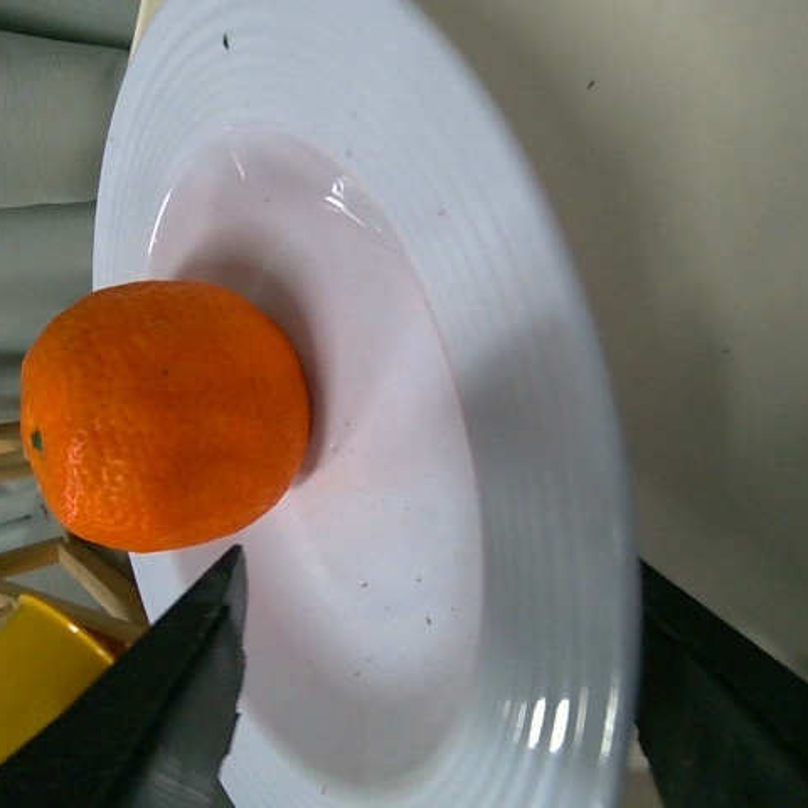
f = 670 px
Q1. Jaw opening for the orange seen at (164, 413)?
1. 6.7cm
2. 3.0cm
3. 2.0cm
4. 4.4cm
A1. 1.

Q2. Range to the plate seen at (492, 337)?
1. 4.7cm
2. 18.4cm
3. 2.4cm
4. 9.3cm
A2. 4.

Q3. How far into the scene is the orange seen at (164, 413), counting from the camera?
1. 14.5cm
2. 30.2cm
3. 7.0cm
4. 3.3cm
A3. 1.

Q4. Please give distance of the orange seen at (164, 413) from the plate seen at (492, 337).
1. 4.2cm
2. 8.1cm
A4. 2.

